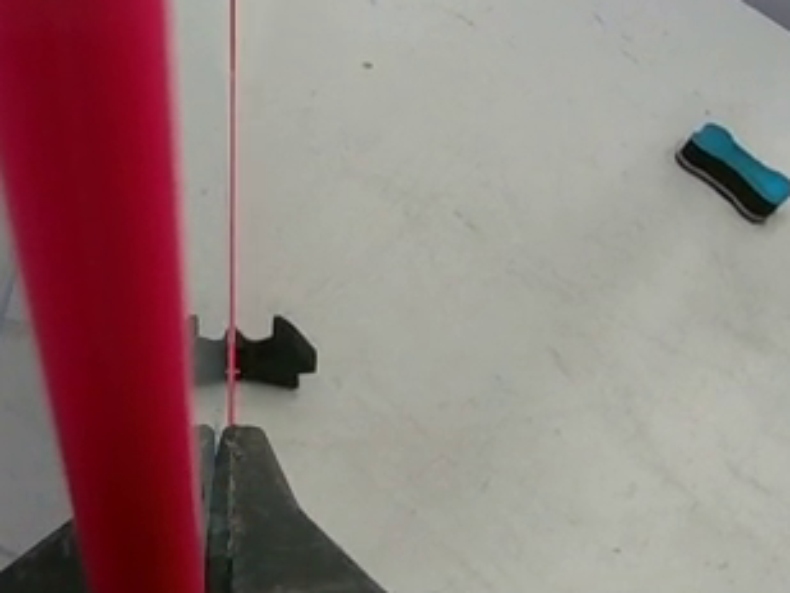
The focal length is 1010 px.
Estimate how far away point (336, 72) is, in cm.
62.9
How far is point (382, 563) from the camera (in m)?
0.427
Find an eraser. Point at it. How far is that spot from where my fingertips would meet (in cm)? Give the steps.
Where the fingertips would meet: pixel (210, 447), depth ≈ 14.9 cm
Eraser: pixel (712, 152), depth ≈ 65.8 cm
Forward = object depth - fingertip depth = 65.8 - 14.9 = 50.9 cm
Right of the fingertips ≈ 31.2 cm
Down from the fingertips ≈ -13.7 cm
Total distance = √(forward² + right² + down²) = √(50.9² + 31.2² + (-13.7)²) = 61.3 cm
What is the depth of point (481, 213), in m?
0.584
